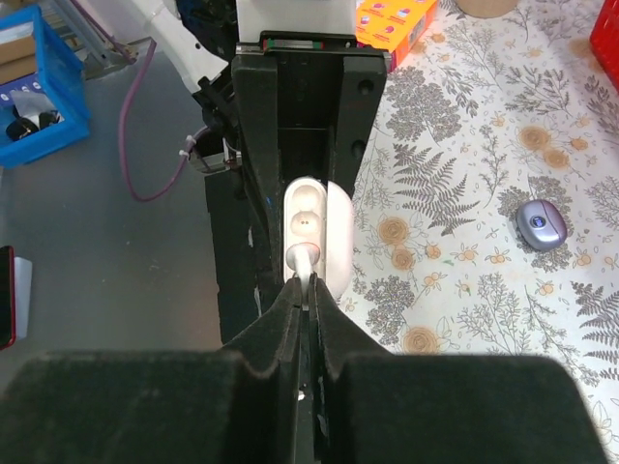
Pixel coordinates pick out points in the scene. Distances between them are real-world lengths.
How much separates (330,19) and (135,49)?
692mm

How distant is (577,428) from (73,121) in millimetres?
747

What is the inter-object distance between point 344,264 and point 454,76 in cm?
50.7

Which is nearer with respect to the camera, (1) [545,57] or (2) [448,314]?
(2) [448,314]

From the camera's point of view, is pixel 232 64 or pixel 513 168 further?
pixel 513 168

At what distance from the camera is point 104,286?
544mm

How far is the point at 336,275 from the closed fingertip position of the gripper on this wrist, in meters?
0.049

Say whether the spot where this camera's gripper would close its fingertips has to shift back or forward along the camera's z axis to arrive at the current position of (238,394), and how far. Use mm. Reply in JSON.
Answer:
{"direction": "back", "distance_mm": 114}

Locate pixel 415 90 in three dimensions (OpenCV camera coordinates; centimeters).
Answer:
(16.3, -22.5, 58.3)

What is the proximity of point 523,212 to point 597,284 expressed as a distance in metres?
0.115

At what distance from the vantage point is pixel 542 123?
0.526m

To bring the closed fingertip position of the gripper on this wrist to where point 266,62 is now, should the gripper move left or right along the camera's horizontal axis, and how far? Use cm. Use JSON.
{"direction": "left", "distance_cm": 1.9}

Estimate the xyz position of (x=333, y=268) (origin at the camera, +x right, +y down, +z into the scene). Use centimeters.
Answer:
(1.2, 1.6, 19.5)

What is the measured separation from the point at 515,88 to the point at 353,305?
40.1 cm

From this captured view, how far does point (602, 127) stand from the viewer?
508mm

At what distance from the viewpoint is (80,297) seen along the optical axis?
0.545m

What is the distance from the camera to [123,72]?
0.714 m

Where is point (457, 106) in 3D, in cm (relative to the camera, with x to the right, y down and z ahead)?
(21.9, -19.1, 55.9)

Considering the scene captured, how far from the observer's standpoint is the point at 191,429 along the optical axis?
30mm

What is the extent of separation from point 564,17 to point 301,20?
2.027ft

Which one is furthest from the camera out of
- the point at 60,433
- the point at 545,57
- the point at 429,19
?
the point at 429,19

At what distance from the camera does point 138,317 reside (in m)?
0.516

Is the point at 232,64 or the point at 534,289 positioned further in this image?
the point at 534,289

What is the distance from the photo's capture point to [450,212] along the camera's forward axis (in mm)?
499

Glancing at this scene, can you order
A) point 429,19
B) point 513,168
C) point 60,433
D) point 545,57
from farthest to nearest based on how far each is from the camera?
point 429,19 > point 545,57 > point 513,168 > point 60,433

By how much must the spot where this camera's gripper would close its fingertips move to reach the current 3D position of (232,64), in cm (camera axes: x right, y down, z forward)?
(-3.5, -10.0, 2.9)

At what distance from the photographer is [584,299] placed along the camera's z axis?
1.416 ft
